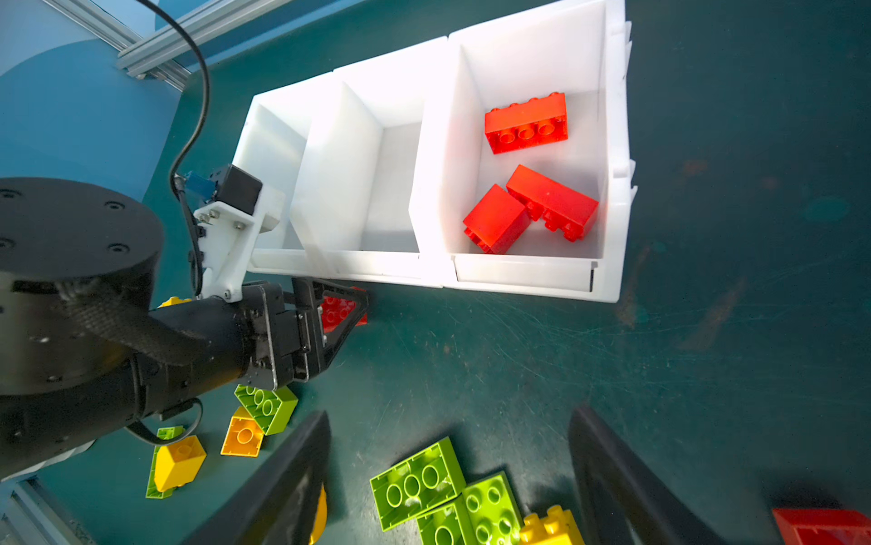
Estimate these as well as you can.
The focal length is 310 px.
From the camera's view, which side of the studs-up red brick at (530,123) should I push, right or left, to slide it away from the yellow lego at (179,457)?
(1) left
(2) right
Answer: (1) left
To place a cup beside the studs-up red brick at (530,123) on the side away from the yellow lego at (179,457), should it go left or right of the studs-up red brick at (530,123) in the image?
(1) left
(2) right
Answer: (2) right
